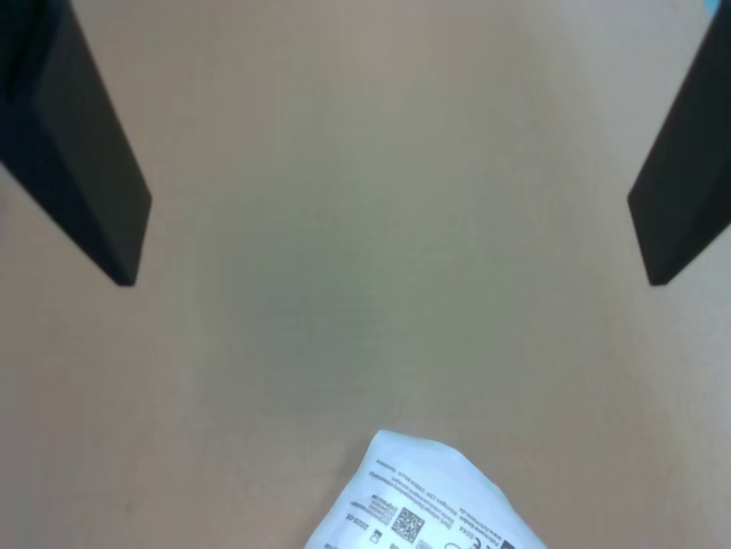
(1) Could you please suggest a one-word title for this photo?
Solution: Packet
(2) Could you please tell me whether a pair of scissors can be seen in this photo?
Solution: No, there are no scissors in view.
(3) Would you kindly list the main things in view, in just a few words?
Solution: White printed packet, black gripper fingers, tan surface
(4) From the viewpoint of this shot, is the spot at (481, 532) under 30 cm away? True or false?
Solution: True.
